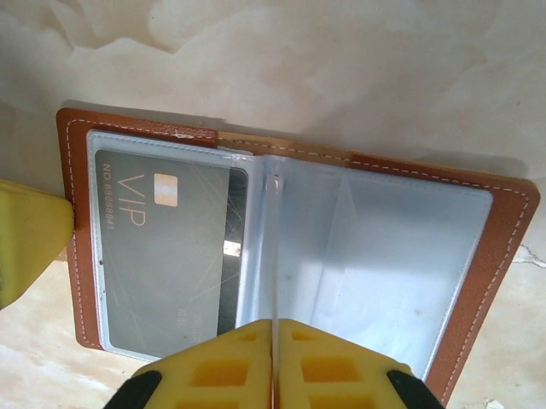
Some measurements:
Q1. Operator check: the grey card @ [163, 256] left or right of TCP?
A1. left

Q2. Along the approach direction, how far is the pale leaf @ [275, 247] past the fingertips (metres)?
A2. 0.033

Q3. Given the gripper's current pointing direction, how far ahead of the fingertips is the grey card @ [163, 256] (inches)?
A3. 1.4

